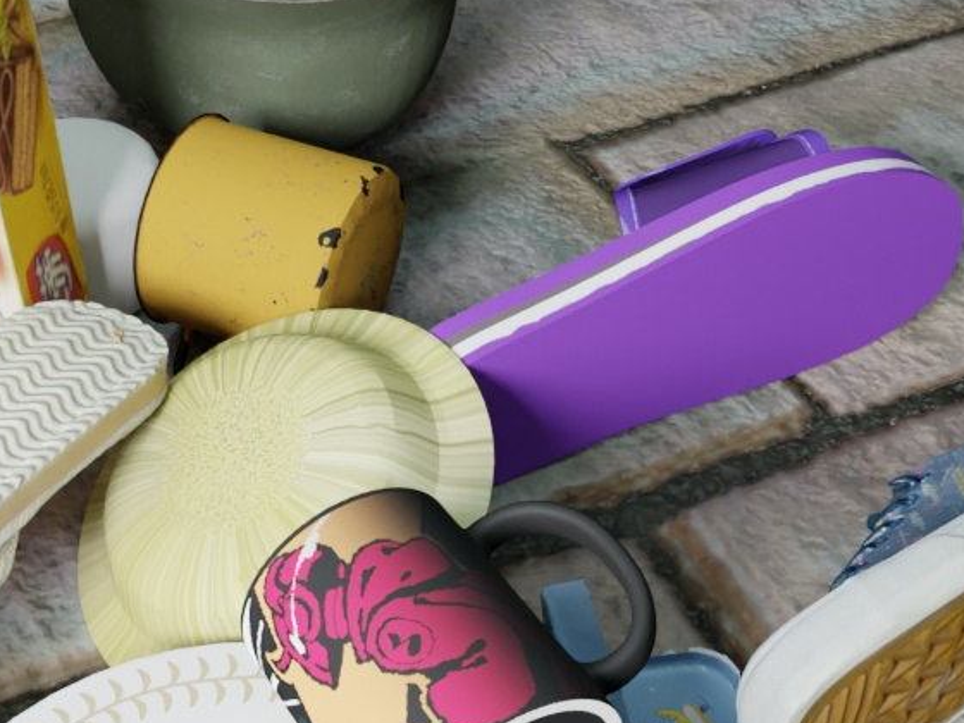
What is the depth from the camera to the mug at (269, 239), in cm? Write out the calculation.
Edge pixels: (135, 229), (404, 229)
Physical size parallel to the image plane ≈ 12.4 cm
Size in pixels = 404 - 135 = 269 px
Focal length ≈ 1580 px
Depth = focal length × physical size / size in pixels = 1580 × 12.4 / 269 = 72.8 cm
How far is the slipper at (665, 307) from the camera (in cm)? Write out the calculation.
Edge pixels: (469, 371), (951, 186)
Physical size parallel to the image plane ≈ 22.7 cm
Size in pixels = √((951 - 469)² + (371 - 186)²) = 516 px
Depth = focal length × physical size / size in pixels = 1580 × 22.7 / 516 = 69.5 cm
